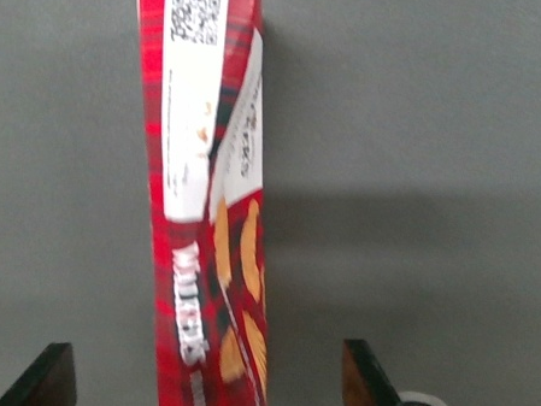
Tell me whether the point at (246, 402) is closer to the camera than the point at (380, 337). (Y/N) Y
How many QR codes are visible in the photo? One QR code.
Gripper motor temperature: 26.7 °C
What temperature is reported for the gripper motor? The gripper motor temperature is reported as 26.7 °C.
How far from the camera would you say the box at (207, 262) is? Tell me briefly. Estimated at 6.4 inches.
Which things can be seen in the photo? The photo shows a red tartan package on a grey surface, with two dark gripper fingers at the bottom and part of a pale curved object near the lower right.
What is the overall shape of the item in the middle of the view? It is long, narrow and roughly rectangular.
